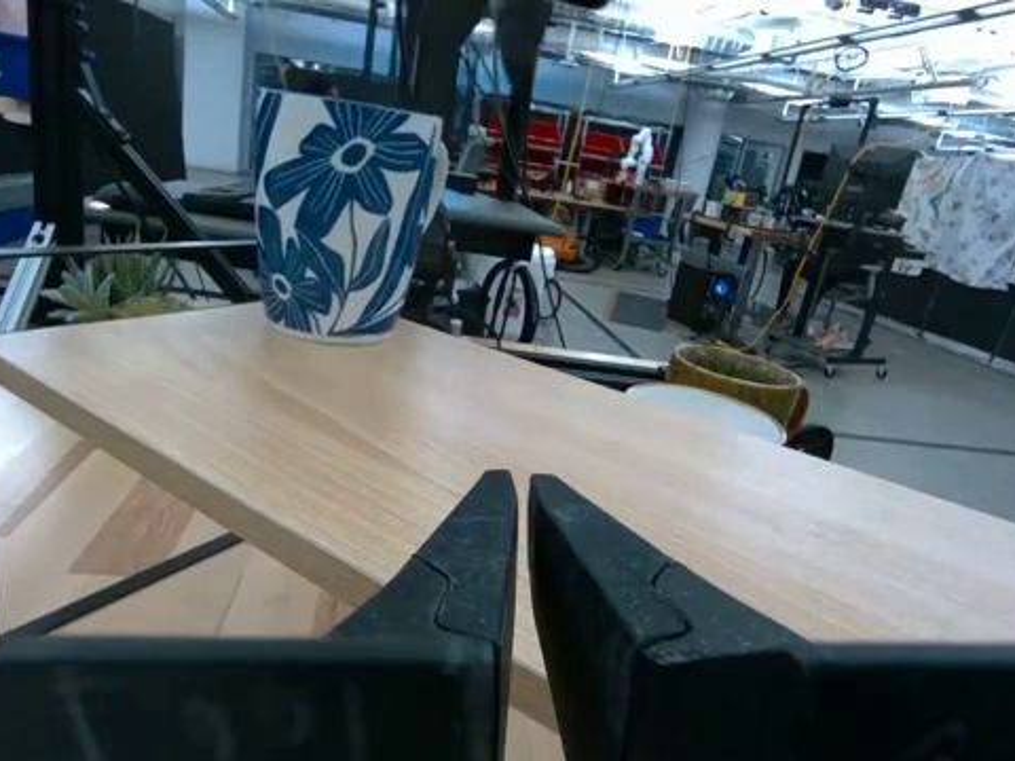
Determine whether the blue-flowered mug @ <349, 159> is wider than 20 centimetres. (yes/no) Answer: no
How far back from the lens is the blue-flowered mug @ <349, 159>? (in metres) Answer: around 0.289 metres
